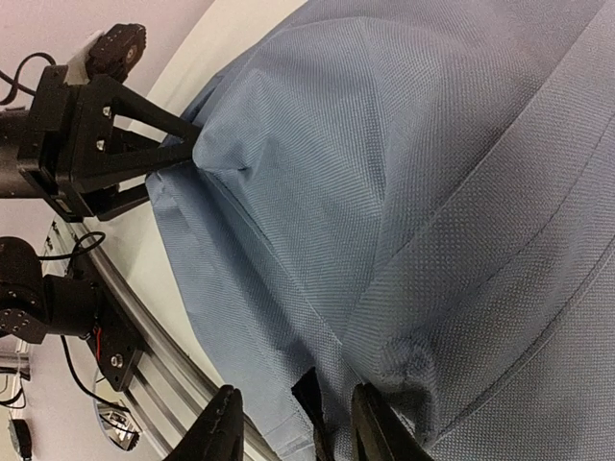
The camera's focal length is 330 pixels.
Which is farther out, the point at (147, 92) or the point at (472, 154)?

The point at (147, 92).

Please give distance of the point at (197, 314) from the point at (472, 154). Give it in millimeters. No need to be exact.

155 millimetres.

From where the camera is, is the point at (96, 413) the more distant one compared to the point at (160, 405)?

Yes.

